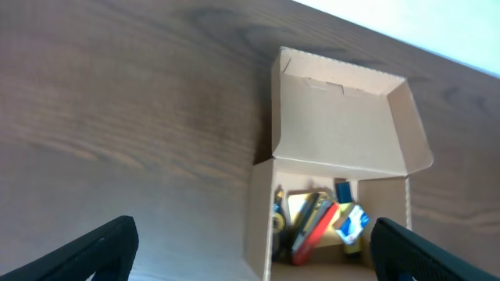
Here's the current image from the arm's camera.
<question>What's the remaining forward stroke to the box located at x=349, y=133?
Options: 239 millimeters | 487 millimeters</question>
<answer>239 millimeters</answer>
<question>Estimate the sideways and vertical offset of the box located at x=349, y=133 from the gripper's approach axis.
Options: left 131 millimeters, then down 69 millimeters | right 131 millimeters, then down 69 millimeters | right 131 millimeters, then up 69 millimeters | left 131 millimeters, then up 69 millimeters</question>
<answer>right 131 millimeters, then down 69 millimeters</answer>
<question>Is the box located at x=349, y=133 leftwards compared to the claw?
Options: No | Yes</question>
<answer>No</answer>
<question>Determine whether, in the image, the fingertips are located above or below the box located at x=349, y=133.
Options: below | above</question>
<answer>below</answer>
